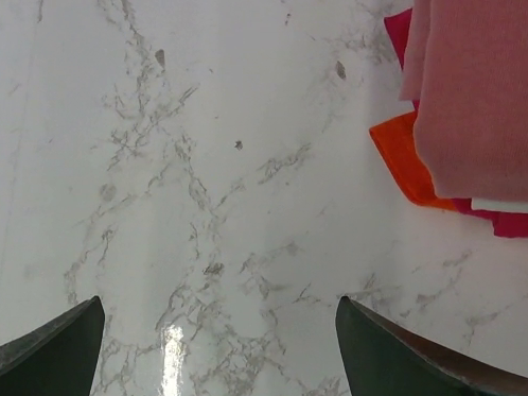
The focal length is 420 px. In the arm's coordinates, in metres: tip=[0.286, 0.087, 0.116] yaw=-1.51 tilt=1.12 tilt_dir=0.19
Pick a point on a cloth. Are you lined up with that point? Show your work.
Cloth: pixel (491, 124)
Spot straight below the gripper: (263, 328)
Gap right in the picture ≈ 0.095 m
Gap up in the picture ≈ 0.057 m
Picture right, in the arm's axes = (cos(yaw), sin(yaw)) = (cos(-1.51), sin(-1.51)) = (0.061, -0.998)
Picture up, in the arm's axes = (-sin(yaw), cos(yaw)) = (0.998, 0.061)
Move = gap right × picture right + gap up × picture up = 0.095 × (0.061, -0.998) + 0.057 × (0.998, 0.061) = (0.063, -0.091) m
Target = tip + move = (0.286, 0.087) + (0.063, -0.091) = (0.349, -0.004) m
Distance to move = √(0.063² + (-0.091)²) = 0.111 m
Lined up (within 0.02 m)? 0.111 ≥ 0.02, so no
